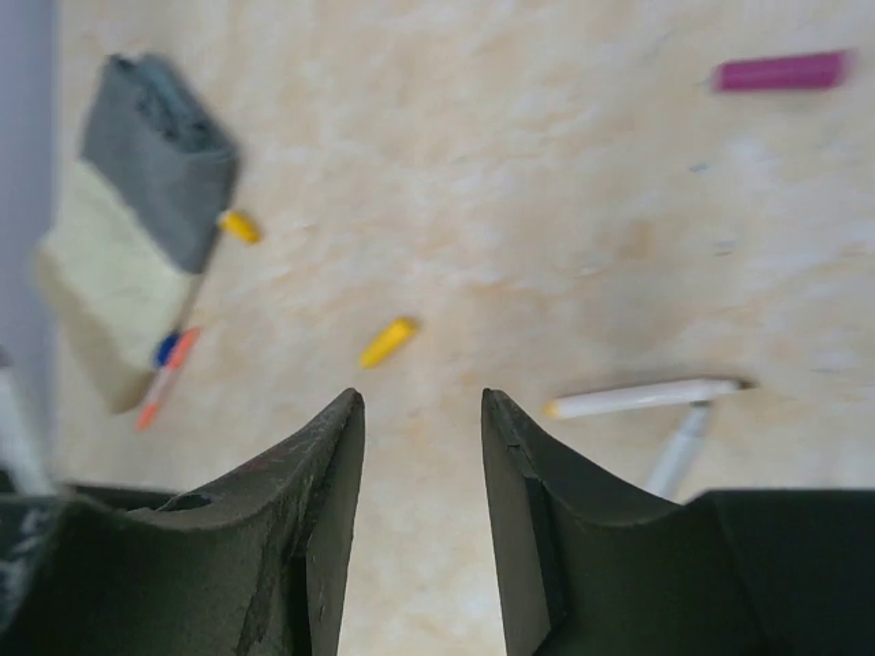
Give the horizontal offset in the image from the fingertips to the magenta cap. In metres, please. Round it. 0.14 metres to the right
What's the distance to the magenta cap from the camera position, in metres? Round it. Around 0.19 metres
